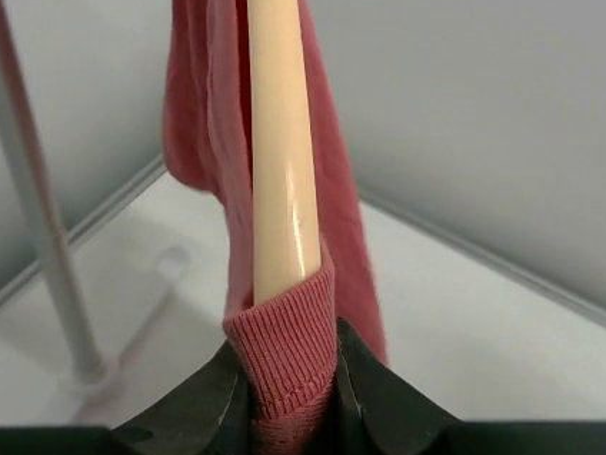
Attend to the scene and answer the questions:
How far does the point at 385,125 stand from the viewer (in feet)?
2.571

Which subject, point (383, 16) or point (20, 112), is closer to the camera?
point (20, 112)

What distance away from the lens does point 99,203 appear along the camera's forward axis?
0.904 meters

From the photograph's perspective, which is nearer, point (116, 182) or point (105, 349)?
point (105, 349)

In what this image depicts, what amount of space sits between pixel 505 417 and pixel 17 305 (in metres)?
0.575

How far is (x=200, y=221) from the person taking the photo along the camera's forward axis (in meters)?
0.768

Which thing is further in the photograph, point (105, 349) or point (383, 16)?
point (383, 16)

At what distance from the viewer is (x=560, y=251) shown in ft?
2.489

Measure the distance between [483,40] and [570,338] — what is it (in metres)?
0.391

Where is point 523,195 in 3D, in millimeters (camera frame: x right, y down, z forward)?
(290, -42, 737)

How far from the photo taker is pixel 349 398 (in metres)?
0.089

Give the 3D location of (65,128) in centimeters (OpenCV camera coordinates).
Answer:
(-32.3, -13.5, 76.3)

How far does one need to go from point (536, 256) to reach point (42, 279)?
0.653m

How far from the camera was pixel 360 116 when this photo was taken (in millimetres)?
798

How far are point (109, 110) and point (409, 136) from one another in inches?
17.16

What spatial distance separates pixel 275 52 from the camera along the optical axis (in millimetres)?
120

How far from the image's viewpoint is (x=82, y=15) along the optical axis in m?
0.697

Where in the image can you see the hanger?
(276, 136)
